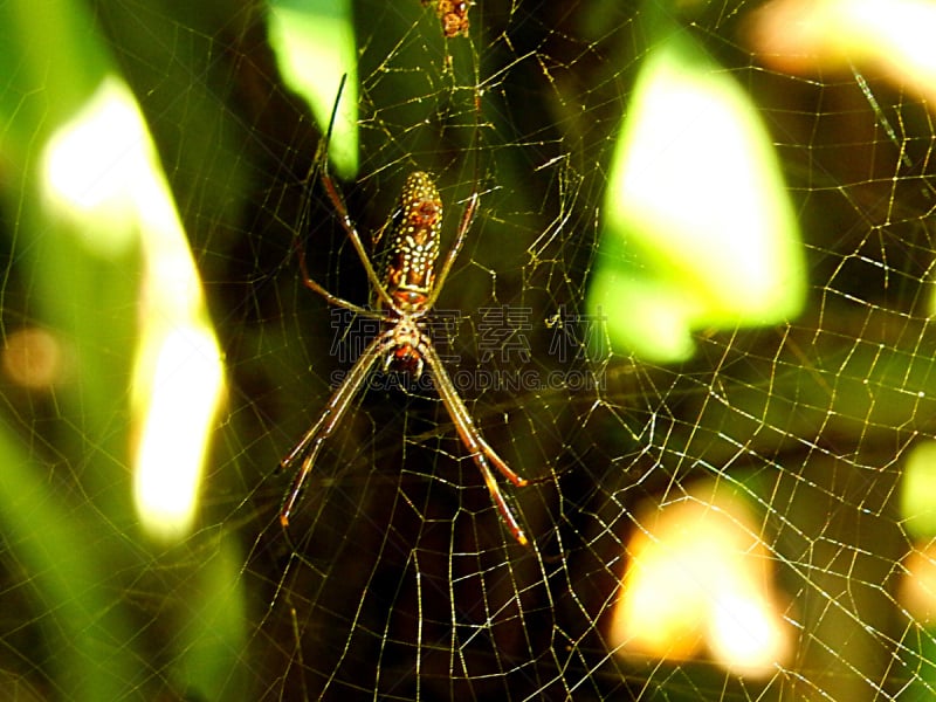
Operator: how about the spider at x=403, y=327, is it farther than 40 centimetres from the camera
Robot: No
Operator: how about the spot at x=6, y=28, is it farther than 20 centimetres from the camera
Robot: No
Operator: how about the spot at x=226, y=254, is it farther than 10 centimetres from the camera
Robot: Yes
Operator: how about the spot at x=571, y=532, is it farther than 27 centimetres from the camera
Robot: No
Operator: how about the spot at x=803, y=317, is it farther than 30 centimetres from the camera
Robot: No
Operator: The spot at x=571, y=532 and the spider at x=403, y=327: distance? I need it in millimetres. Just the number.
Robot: 46
